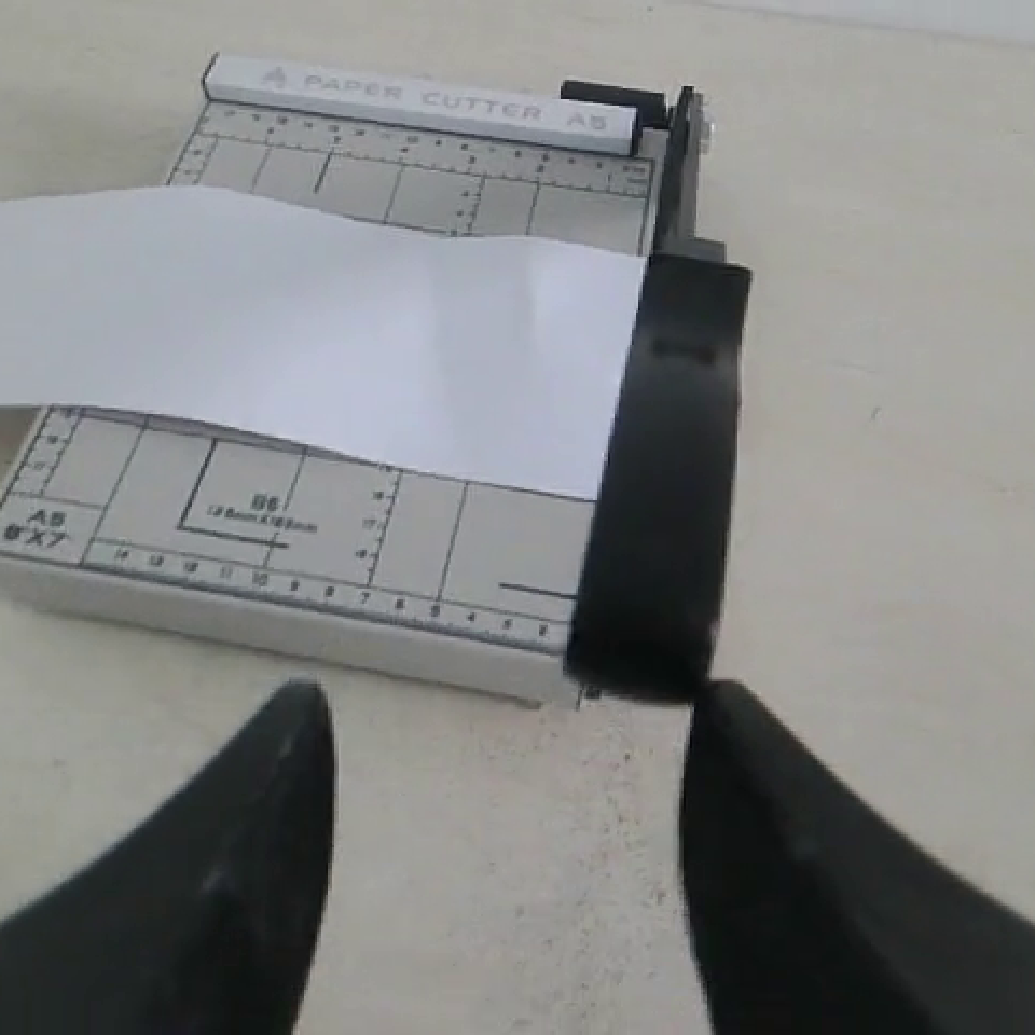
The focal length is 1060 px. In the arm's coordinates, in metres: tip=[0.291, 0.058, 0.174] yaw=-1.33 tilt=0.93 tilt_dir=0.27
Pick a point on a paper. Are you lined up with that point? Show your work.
Paper: at (460, 356)
Going straight down, the gripper lands at: (513, 986)
Error right in the image ~ -0.017 m
Error up in the image ~ 0.176 m
Image right, in the arm's axes = (cos(yaw), sin(yaw)) = (cos(-1.33), sin(-1.33)) = (0.238, -0.971)
Image up, in the arm's axes = (-sin(yaw), cos(yaw)) = (0.971, 0.238)
Move = error right * image right + error up * image up = -0.017 * (0.238, -0.971) + 0.176 * (0.971, 0.238) = (0.167, 0.058) m
Goal = tip + move = (0.291, 0.058) + (0.167, 0.058) = (0.458, 0.116) m
Distance to move = sqrt(0.167**2 + 0.058**2) = 0.177 m
Lined up (within 0.02 m)? 0.177 >= 0.02, so no
